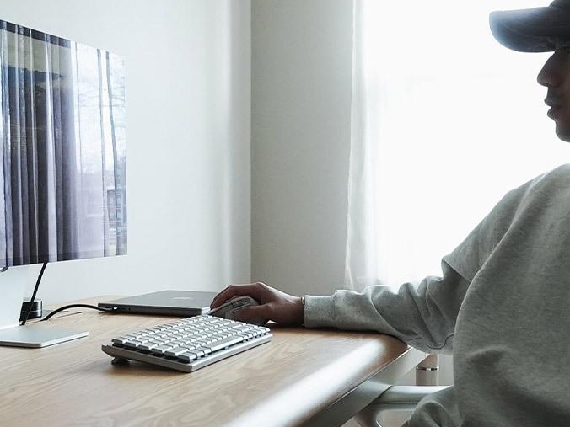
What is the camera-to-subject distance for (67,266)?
2.01 m

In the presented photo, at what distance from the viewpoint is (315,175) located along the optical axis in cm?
325

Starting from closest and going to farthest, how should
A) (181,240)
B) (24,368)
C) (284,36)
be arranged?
(24,368) < (181,240) < (284,36)

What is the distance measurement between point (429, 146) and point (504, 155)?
23cm

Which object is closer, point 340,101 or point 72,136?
point 72,136

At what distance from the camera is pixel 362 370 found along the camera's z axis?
49.5 inches

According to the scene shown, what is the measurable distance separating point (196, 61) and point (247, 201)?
64 centimetres

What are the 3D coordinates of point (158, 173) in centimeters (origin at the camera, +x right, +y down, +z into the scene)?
(-36, -12, 259)

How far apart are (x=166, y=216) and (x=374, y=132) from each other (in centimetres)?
83

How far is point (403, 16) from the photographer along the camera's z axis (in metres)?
3.10

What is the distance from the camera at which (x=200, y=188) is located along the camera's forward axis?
2.89 metres

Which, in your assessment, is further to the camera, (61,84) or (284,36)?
(284,36)

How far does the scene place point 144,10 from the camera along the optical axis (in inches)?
99.6

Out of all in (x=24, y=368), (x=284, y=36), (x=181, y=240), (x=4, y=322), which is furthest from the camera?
(x=284, y=36)

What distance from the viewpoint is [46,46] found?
143 centimetres

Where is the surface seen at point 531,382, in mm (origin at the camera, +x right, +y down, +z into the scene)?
(305, 214, 1188)

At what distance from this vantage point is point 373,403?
1.45 m

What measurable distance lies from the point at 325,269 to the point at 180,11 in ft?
3.42

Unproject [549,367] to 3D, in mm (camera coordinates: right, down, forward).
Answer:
(328, 196, 1198)

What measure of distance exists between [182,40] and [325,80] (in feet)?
2.10

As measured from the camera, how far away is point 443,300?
1.52m

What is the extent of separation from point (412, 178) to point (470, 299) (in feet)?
5.76

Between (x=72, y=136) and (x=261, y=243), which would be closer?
(x=72, y=136)
